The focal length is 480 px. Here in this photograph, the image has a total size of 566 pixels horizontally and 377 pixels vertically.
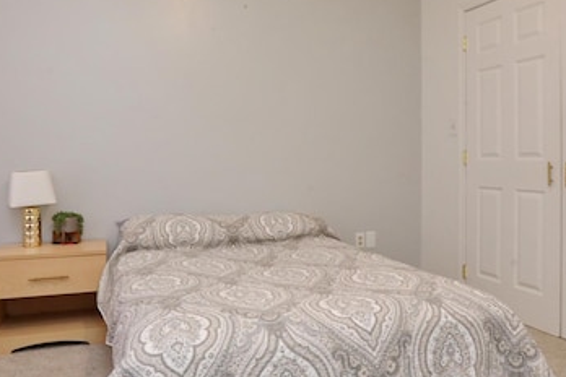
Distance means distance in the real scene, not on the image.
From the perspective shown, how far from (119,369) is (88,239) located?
6.05 ft

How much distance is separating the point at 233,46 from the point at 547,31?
1.96 m

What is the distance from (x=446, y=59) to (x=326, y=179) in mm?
1264

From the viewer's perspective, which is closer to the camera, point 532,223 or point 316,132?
point 532,223

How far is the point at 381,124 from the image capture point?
12.2 ft

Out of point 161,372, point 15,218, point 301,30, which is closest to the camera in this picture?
point 161,372

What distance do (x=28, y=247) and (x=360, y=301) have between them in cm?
201

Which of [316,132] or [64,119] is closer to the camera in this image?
[64,119]

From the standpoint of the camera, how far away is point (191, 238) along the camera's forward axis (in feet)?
9.17

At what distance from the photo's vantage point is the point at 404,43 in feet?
12.3

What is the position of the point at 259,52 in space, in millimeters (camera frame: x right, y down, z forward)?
(-165, -961, 3363)

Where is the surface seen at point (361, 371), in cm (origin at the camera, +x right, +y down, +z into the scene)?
(25, 57, 153)

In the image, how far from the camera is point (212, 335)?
1.43 metres

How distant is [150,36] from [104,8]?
315 mm

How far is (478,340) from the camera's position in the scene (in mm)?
1688

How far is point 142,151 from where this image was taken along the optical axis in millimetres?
3129

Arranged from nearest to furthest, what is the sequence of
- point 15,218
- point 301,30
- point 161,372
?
point 161,372 < point 15,218 < point 301,30

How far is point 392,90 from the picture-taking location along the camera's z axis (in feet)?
12.2

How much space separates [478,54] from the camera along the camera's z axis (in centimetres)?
325

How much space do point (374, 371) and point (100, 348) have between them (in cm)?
174

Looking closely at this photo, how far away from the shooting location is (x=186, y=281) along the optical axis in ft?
6.71

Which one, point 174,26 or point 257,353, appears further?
point 174,26

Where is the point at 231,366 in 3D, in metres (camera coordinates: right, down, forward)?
(-0.14, 0.50, 1.39)
